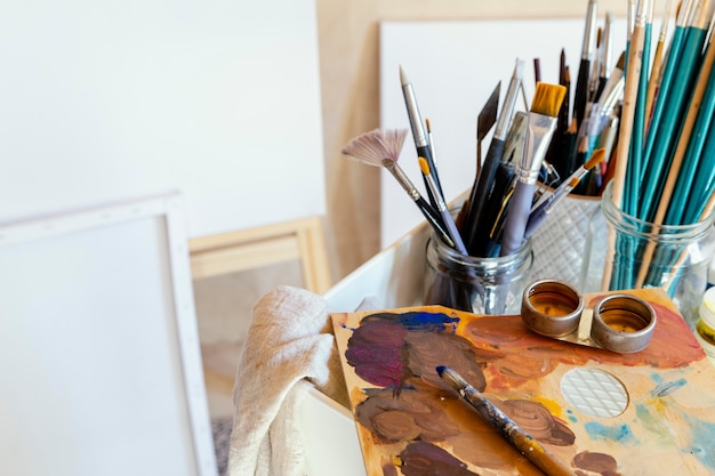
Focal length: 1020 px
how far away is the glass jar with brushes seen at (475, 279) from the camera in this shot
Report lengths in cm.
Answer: 76.4 cm
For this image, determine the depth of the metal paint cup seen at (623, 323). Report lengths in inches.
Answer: 28.2 in
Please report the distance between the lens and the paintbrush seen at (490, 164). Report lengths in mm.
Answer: 739 mm
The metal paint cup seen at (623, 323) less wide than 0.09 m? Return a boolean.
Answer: True
